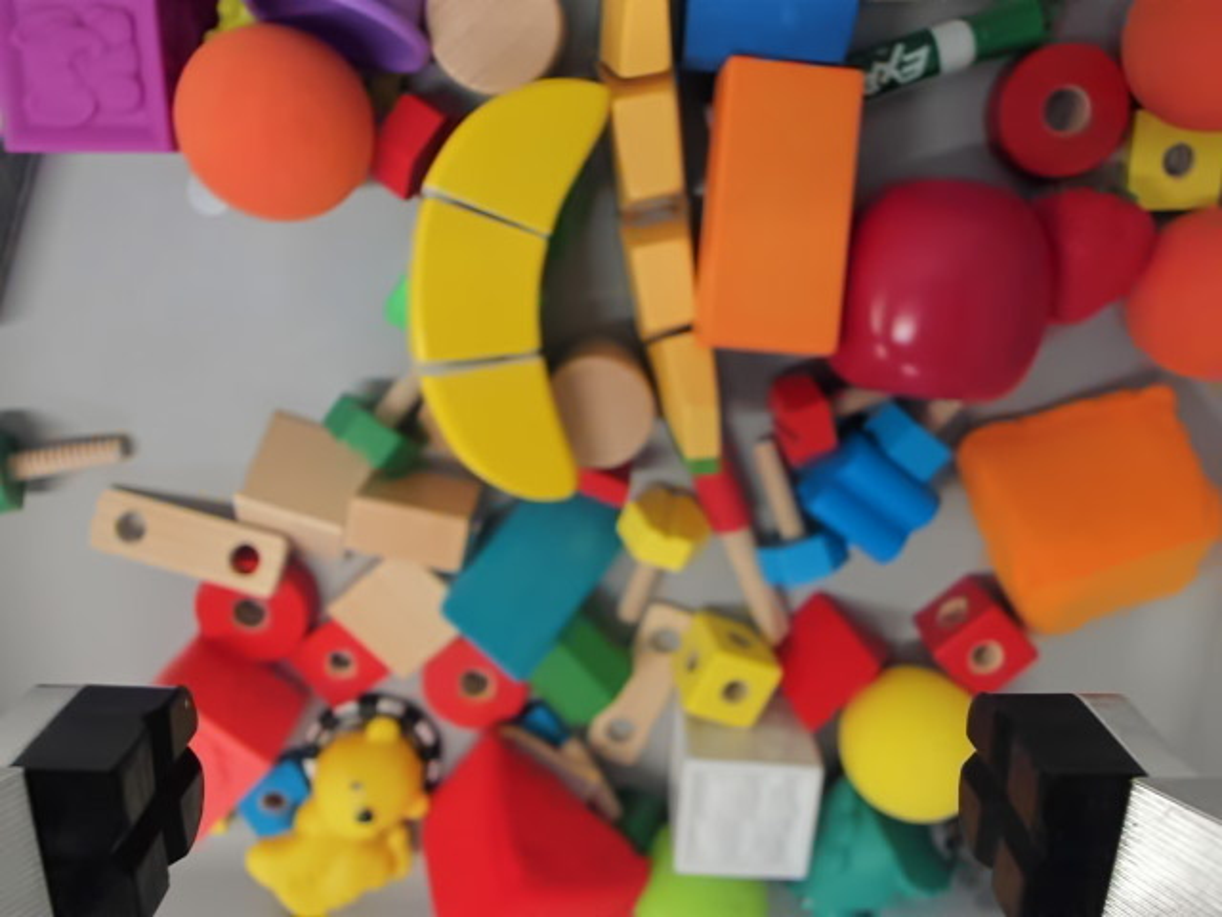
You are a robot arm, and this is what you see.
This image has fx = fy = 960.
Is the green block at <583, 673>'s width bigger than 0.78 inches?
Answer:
yes
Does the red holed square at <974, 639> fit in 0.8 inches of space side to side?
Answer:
no
